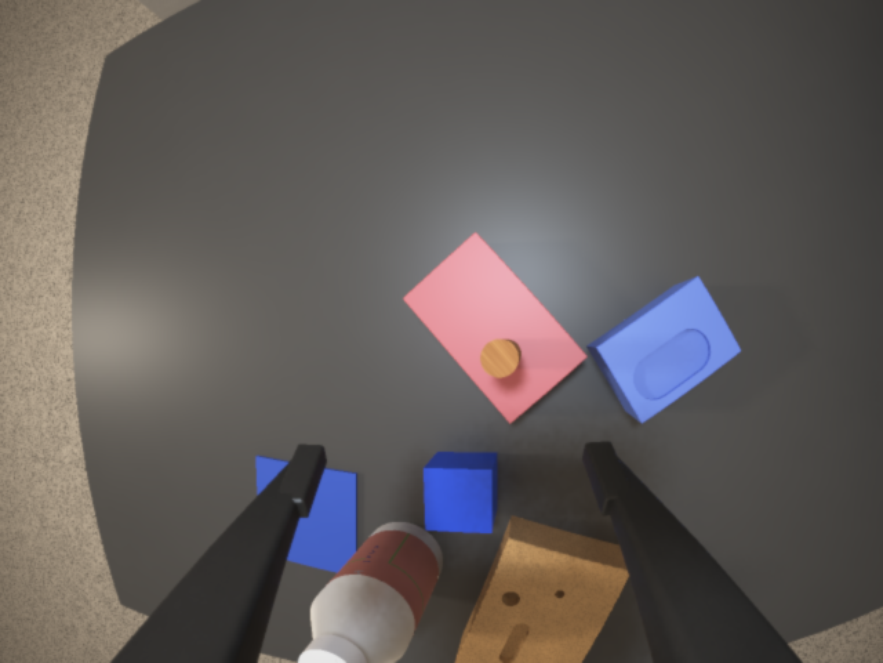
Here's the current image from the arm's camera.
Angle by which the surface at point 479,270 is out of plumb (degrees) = 90
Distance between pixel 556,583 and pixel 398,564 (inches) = 3.7
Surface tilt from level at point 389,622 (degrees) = 60
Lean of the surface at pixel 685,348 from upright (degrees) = 90
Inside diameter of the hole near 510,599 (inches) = 0.4
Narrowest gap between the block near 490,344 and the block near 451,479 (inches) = 1.1
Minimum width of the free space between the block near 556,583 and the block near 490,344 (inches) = 2.7
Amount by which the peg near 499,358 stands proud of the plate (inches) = 2.3
